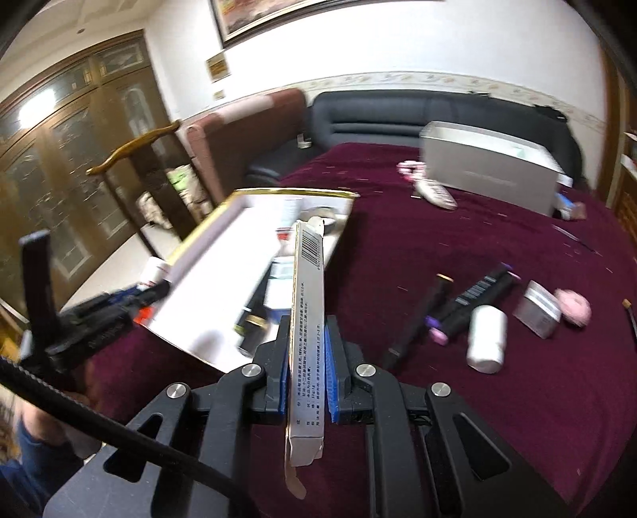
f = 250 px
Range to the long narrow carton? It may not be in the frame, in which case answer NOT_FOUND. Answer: 10.9 cm
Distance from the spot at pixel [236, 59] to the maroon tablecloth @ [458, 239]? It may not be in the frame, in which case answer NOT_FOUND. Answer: 230.7 cm
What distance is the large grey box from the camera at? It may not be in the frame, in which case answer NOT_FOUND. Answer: 31.6 cm
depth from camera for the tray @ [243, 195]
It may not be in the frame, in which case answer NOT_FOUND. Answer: 44.8 cm
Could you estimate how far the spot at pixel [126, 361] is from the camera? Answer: 25.0 cm
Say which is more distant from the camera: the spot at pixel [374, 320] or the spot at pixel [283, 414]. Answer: The spot at pixel [374, 320]
